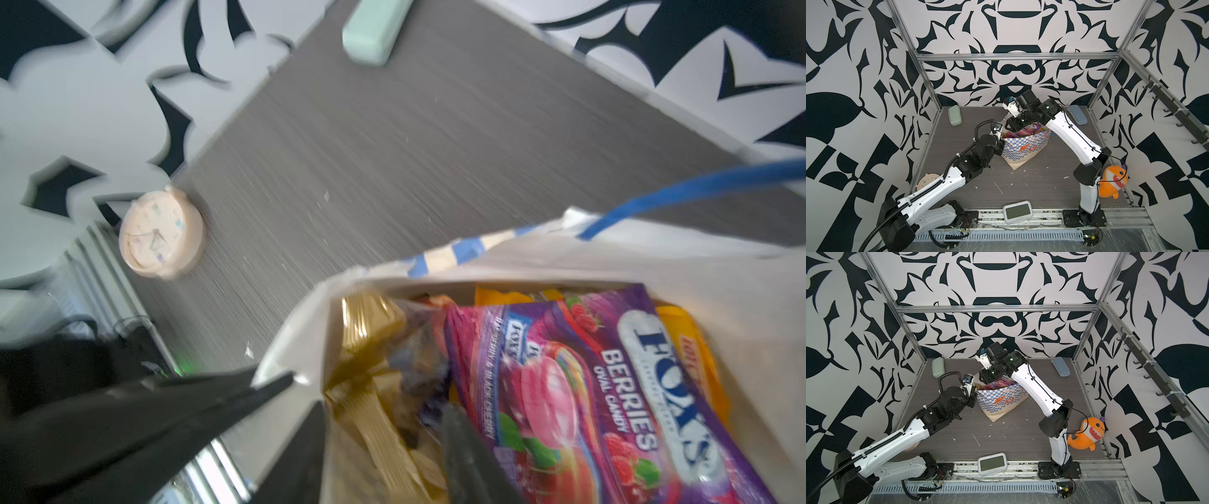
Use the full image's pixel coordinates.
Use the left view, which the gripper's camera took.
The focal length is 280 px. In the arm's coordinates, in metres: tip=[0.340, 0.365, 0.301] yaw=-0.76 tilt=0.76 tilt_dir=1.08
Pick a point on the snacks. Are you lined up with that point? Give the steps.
Snacks: at (611, 392)
Spot straight below the gripper: (423, 370)
Gap right in the picture: about 0.119 m
Gap up in the picture: about -0.009 m
Picture right, in the arm's axes = (cos(yaw), sin(yaw)) = (cos(-0.76), sin(-0.76)) = (0.725, -0.689)
Picture up, in the arm's axes = (-sin(yaw), cos(yaw)) = (0.689, 0.725)
Move = gap right * picture right + gap up * picture up = 0.119 * (0.725, -0.689) + (-0.009) * (0.689, 0.725) = (0.080, -0.089) m
Target = tip + move = (0.340, 0.365) + (0.080, -0.089) = (0.420, 0.276) m
Length of the move = sqrt(0.080^2 + (-0.089)^2) = 0.120 m
Lined up (within 0.02 m)? 0.120 >= 0.02, so no
